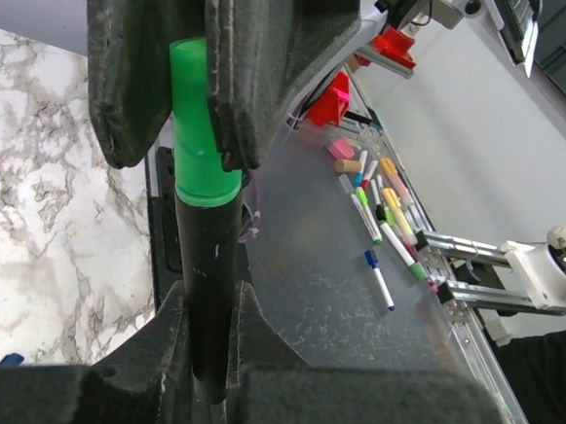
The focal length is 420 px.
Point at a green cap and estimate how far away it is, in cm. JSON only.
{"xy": [207, 187], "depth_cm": 9.3}
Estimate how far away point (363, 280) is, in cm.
65.6
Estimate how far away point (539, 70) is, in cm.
208.6
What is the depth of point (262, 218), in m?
0.622
